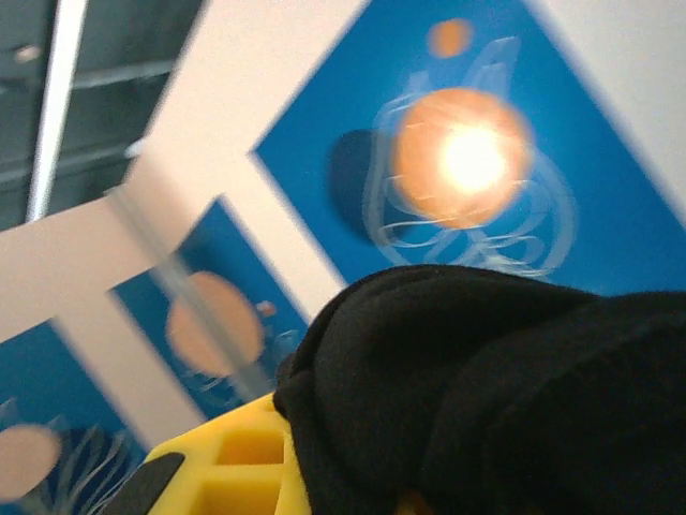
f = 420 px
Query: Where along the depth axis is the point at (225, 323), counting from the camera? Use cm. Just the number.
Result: 92.1
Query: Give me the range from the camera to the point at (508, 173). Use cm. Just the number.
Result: 45.5
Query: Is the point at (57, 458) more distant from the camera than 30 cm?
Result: yes
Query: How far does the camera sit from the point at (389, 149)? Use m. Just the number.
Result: 0.525
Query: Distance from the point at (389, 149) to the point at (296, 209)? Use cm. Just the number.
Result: 19.7
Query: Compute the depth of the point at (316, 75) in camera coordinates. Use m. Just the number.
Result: 0.541
